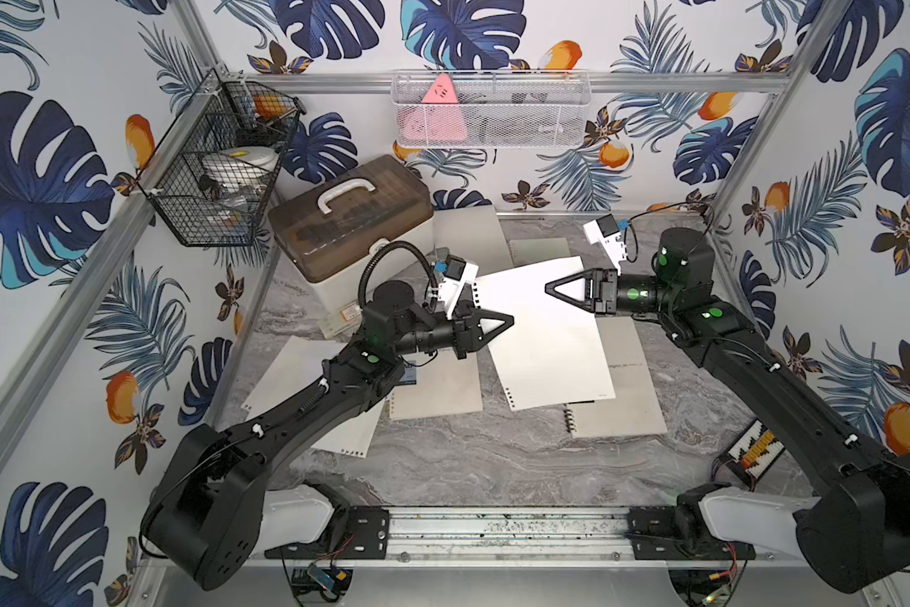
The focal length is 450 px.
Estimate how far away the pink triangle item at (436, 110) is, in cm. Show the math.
Physical size ~ 12.3 cm
Edges: (436, 79), (436, 142)
Apparent size = 142 - 79 = 63 px
Depth = focal length * physical size / apparent size = 450 * 12.3 / 63 = 87.9 cm
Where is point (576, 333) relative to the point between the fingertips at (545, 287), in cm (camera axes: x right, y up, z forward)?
4.7, -6.8, -0.6
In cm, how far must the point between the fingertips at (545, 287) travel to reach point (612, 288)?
10.7
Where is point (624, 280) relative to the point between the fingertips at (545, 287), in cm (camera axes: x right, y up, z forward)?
10.7, 1.2, -4.2
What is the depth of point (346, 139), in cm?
109.7
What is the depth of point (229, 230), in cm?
77.2
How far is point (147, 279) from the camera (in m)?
0.761
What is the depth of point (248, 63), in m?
0.934
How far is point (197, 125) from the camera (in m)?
0.839
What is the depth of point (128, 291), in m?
0.719
